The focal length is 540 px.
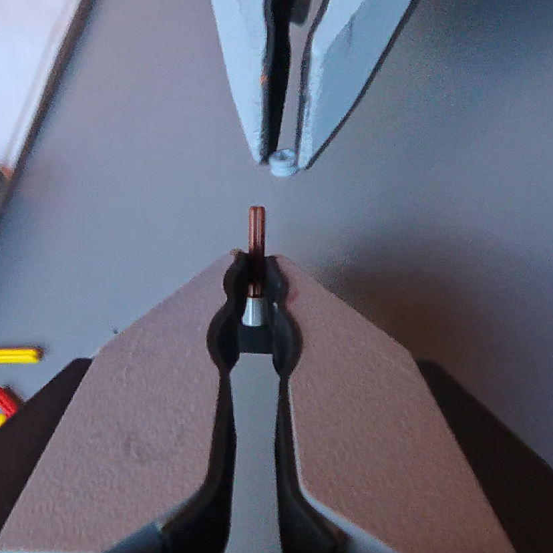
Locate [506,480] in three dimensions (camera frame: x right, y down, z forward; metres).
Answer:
(0.031, 0.028, 0.073)

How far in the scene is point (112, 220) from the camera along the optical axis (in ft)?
0.68

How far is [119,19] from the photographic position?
25.2cm

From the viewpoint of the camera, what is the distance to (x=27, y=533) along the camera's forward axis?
0.210ft

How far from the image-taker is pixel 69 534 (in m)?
0.06

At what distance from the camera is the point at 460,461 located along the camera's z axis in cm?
7.6

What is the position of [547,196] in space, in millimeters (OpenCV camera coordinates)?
(91, -26, 187)

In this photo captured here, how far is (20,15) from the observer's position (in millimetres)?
256

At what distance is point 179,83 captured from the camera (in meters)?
0.23

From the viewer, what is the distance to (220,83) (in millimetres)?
228

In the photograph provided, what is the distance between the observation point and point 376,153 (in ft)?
0.67
